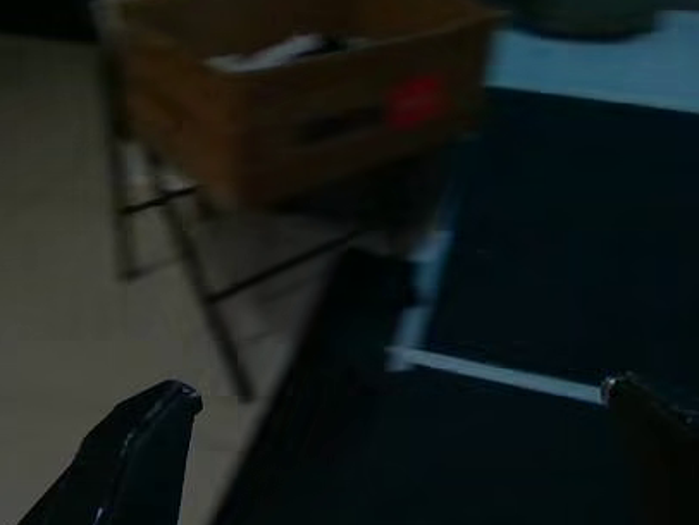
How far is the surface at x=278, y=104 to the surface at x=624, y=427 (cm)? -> 77 centimeters
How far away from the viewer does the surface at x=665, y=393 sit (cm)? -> It's about 9 centimeters away.
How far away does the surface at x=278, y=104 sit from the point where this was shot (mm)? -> It's roughly 832 millimeters from the lens.
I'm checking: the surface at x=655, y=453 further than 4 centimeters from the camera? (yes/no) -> Yes.
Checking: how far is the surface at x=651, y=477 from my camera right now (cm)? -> That's 9 centimeters.
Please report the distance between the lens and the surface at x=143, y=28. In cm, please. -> The camera is 88 centimeters from the surface at x=143, y=28.
